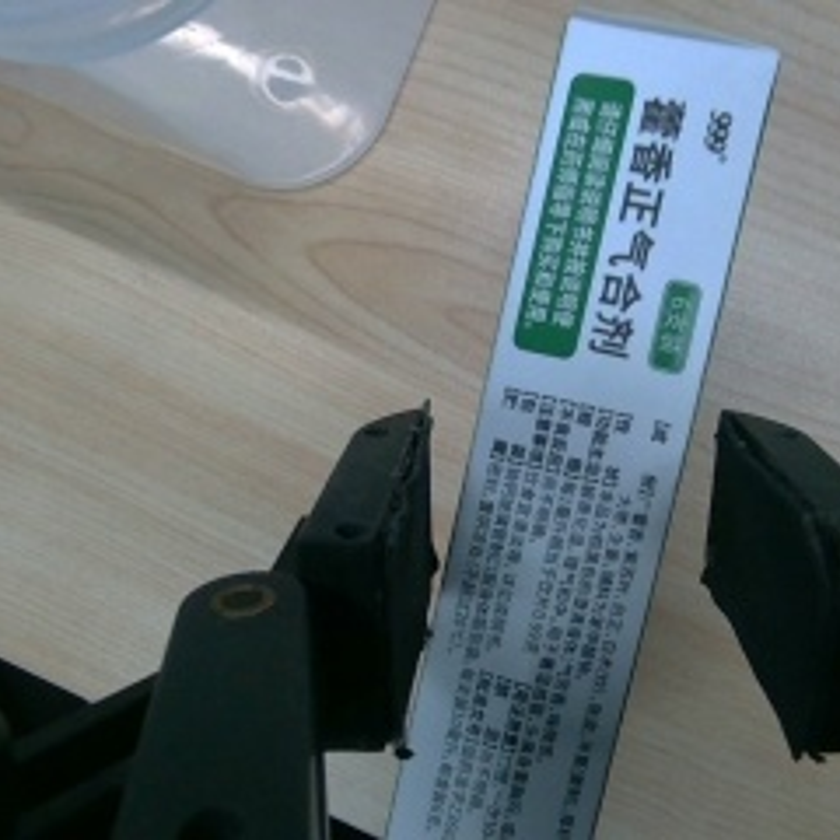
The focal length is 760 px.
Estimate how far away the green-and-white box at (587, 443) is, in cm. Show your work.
True size: about 2.7 cm
Edge pixels: (480, 418), (681, 466)
Apparent size = sqrt((681 - 480)^2 + (466 - 418)^2) = 207 px
Depth = focal length * true size / apparent size = 760 * 2.7 / 207 = 9.9 cm
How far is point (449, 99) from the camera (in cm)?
19.1
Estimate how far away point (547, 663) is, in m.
0.103
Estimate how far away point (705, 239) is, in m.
0.097
